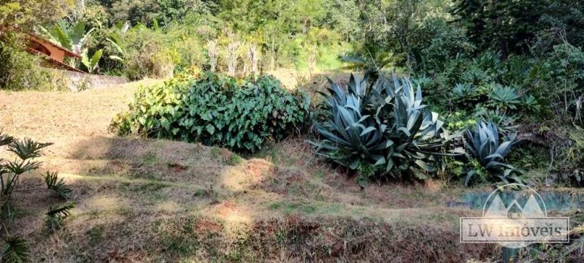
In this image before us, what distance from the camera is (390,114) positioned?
5.15 meters

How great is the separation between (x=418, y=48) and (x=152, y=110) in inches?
248

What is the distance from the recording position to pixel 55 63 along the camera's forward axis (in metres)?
10.1

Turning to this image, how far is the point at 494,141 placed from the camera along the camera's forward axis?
5238mm

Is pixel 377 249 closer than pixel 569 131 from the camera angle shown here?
Yes

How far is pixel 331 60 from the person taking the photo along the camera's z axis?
12.3m

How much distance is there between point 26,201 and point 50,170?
0.80m

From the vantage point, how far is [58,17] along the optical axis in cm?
942

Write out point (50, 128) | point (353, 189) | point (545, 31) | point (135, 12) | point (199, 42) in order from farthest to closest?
point (135, 12) → point (199, 42) → point (545, 31) → point (50, 128) → point (353, 189)

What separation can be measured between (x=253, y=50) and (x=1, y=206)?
663 cm

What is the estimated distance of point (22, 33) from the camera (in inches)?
319

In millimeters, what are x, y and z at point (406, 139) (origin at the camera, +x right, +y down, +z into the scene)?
(1427, 96, 4867)

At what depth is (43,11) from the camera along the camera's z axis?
8242 millimetres

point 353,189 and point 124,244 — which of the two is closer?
point 124,244

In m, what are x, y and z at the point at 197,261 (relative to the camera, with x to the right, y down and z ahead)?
(-0.68, 0.94, 2.82)

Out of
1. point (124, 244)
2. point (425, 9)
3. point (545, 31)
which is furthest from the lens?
point (425, 9)

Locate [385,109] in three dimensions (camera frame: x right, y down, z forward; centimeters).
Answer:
(124, -28, 515)

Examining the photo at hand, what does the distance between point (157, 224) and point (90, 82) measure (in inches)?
326

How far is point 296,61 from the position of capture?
11906 millimetres

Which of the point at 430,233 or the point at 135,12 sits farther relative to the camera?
the point at 135,12

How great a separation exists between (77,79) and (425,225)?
9.46m

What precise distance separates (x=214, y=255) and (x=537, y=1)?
994 centimetres

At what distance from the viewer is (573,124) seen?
19.1 feet
